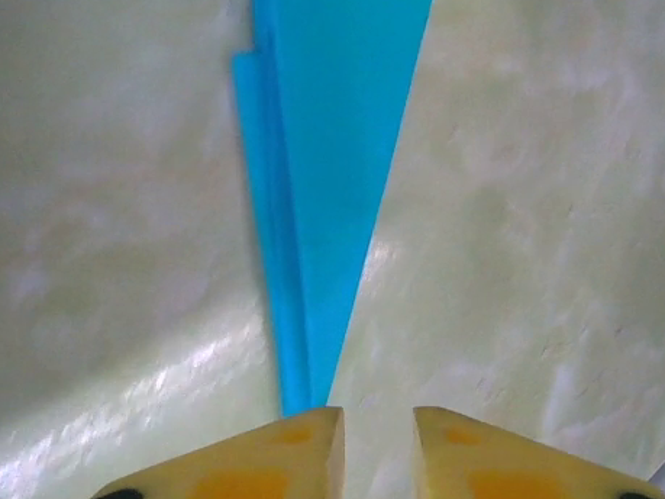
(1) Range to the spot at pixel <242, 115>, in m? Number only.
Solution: 0.121
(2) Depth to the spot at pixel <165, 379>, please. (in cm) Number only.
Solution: 12.5
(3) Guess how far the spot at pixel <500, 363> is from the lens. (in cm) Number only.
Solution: 17.3
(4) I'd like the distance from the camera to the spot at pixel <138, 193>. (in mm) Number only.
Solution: 115
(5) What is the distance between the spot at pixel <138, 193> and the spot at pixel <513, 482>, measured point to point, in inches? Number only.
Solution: 3.4
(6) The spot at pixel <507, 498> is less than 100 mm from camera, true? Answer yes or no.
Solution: yes
